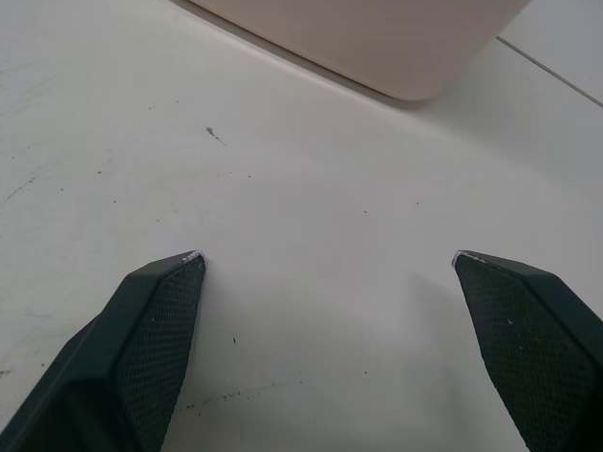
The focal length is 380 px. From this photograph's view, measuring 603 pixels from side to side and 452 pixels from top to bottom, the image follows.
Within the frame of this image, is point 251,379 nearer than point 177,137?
Yes

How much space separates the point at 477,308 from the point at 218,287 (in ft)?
0.22

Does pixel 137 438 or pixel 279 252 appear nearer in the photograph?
pixel 137 438

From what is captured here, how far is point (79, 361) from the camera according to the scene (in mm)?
57

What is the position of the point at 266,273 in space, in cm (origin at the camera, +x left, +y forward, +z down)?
(1.0, 10.8, 1.4)

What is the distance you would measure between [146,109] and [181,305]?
7.1cm

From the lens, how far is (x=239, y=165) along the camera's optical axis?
122mm

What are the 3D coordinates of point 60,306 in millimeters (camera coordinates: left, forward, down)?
(59, 90, 20)

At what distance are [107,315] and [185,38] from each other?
0.12 metres

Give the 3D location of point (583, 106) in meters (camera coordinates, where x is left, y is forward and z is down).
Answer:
(-0.175, 0.229, -0.074)

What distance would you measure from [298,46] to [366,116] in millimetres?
39

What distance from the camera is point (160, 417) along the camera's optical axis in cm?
7.0

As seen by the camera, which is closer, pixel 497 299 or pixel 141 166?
pixel 497 299

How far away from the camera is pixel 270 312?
10.3 cm

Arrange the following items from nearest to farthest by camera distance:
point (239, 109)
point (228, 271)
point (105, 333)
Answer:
point (105, 333)
point (228, 271)
point (239, 109)

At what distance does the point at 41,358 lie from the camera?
0.09 metres

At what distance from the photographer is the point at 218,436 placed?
8.6 cm

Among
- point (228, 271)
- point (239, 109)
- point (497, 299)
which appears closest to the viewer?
point (497, 299)

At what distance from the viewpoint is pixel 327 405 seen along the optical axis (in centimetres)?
9.7

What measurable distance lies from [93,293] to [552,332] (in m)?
0.10

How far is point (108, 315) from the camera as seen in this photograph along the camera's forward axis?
0.211 feet

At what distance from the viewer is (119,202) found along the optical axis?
0.344 ft
